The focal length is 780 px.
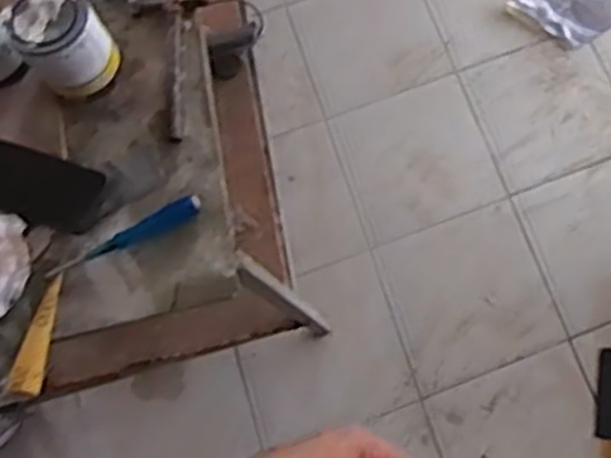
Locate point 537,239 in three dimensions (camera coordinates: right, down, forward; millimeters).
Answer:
(459, 21, 1496)

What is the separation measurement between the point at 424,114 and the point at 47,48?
2.852 ft

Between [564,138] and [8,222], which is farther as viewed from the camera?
[564,138]

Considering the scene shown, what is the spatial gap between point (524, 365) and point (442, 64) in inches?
25.60

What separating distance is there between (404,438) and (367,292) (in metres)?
0.277

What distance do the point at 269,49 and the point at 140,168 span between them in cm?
74.6

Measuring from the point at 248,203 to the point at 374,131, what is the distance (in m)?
0.332

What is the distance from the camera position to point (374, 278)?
1.563 m

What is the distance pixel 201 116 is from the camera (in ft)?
3.431

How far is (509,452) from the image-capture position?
1.443 m

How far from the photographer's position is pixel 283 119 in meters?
1.648

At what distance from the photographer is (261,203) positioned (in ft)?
4.898

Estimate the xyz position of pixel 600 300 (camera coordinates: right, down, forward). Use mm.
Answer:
(568, 140, 1454)

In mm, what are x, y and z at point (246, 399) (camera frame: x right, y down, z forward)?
(-96, 313, 1574)

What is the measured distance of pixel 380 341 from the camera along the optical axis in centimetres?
153.6

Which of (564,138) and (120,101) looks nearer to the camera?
(120,101)

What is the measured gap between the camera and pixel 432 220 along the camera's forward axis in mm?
1565

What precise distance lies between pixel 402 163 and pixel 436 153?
0.245ft

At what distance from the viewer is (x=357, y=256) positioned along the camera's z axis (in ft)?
5.166

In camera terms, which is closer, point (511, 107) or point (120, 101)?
point (120, 101)

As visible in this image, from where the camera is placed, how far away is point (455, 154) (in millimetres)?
1597
